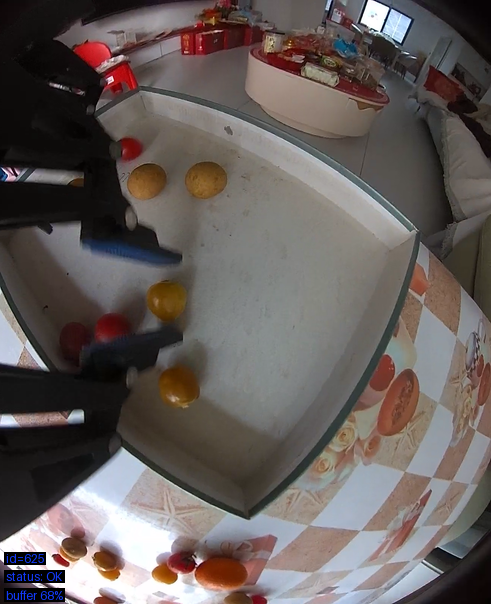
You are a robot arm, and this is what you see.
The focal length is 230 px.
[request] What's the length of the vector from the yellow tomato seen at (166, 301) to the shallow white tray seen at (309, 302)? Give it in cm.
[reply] 8.4 cm
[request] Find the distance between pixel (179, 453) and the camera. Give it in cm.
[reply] 10.8 cm
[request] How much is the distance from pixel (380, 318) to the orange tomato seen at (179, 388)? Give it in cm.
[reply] 11.9 cm
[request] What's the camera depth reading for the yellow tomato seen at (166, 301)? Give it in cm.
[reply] 11.3 cm
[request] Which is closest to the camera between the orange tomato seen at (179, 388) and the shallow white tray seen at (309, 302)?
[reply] the orange tomato
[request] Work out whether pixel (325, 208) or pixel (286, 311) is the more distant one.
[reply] pixel (325, 208)
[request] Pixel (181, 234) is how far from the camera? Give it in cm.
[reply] 14.2 cm
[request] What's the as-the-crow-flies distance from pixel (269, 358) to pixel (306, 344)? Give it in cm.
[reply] 2.4 cm
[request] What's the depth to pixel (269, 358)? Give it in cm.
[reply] 12.9 cm
